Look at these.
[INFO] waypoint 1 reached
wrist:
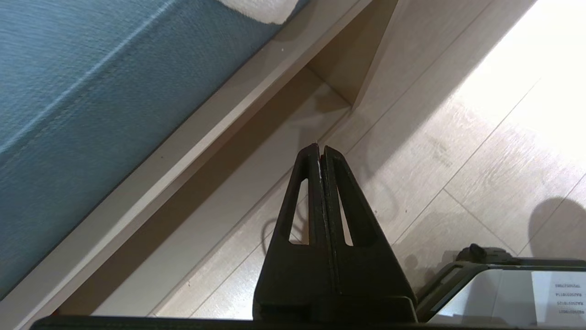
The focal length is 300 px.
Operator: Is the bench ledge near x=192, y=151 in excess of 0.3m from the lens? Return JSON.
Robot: {"value": false}
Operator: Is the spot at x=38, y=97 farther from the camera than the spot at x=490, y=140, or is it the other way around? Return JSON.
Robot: {"value": "spot at x=490, y=140"}
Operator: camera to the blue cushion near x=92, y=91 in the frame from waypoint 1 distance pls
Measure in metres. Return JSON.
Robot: {"value_m": 0.140}
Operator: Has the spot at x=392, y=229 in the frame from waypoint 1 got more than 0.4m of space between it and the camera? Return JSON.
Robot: {"value": true}
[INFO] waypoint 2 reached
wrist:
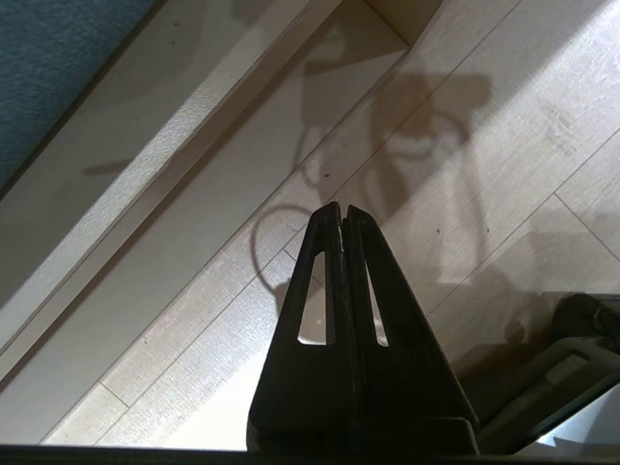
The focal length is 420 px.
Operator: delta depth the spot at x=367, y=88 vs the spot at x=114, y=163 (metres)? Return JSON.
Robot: {"value_m": 0.335}
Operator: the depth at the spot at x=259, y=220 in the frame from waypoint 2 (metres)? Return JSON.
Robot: {"value_m": 0.540}
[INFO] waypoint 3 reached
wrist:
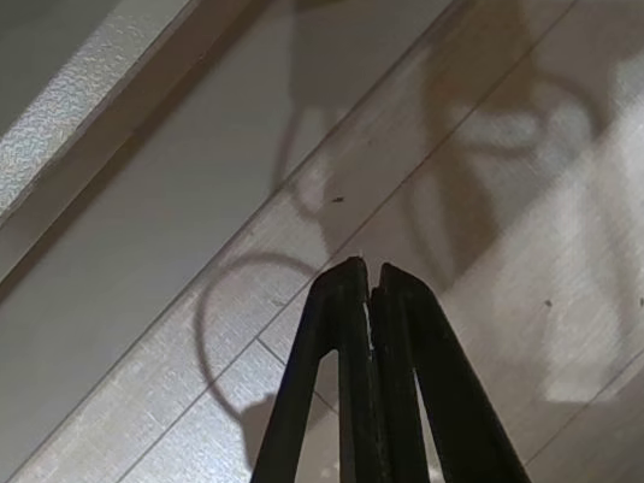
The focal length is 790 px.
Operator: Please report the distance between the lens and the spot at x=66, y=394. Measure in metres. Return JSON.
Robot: {"value_m": 0.457}
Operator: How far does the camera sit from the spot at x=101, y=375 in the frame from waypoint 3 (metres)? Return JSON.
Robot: {"value_m": 0.457}
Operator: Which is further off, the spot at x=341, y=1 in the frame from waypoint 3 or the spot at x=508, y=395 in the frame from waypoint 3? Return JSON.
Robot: {"value": "spot at x=508, y=395 in the frame from waypoint 3"}
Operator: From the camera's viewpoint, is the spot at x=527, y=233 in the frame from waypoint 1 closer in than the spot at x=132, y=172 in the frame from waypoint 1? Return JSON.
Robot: {"value": false}
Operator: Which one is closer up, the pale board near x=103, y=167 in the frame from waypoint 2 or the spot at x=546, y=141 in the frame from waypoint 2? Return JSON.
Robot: {"value": "pale board near x=103, y=167 in the frame from waypoint 2"}
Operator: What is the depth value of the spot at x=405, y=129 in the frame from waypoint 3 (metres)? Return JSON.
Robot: {"value_m": 0.527}
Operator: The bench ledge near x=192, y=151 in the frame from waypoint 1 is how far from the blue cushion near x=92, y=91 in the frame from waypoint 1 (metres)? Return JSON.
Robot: {"value_m": 0.080}
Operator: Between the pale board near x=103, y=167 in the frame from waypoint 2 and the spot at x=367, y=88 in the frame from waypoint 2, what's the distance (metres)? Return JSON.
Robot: {"value_m": 0.379}
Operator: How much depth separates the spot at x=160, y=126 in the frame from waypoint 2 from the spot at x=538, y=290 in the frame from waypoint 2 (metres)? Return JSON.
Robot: {"value_m": 0.443}
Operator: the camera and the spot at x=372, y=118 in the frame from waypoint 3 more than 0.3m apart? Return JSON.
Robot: {"value": true}
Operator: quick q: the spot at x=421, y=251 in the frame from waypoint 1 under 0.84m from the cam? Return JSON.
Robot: {"value": true}
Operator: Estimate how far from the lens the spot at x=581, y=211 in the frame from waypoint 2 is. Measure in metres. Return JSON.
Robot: {"value_m": 0.535}
